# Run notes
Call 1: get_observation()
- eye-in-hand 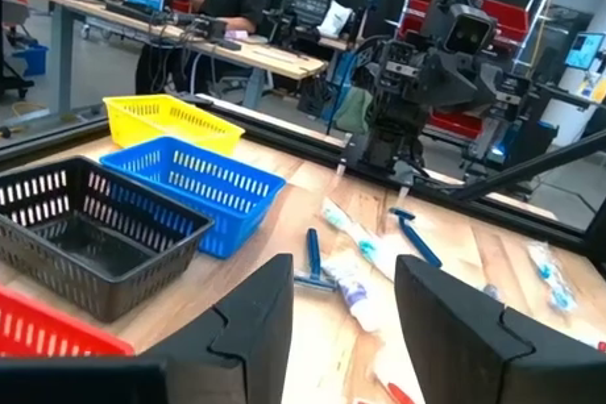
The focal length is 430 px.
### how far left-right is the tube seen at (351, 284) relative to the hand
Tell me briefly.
Probably 3cm to the right.

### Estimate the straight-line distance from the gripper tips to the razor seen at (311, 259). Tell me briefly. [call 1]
Approximately 33cm.

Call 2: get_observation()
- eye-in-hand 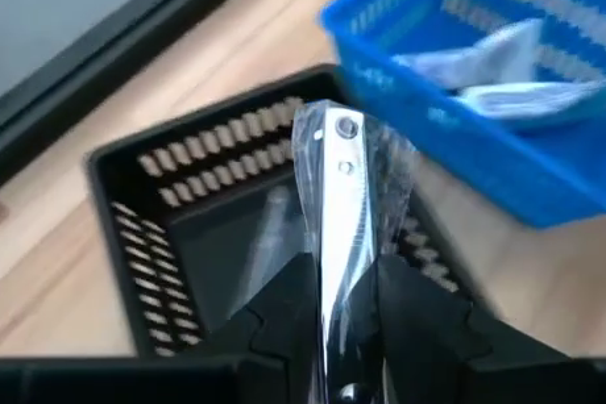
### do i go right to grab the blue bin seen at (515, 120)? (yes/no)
yes

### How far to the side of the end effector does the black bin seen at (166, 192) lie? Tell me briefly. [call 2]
Roughly 8cm to the left.

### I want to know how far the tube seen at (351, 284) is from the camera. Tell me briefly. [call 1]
It's roughly 39cm from the lens.

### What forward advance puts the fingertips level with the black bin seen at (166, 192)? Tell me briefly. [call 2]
Estimated 9cm.

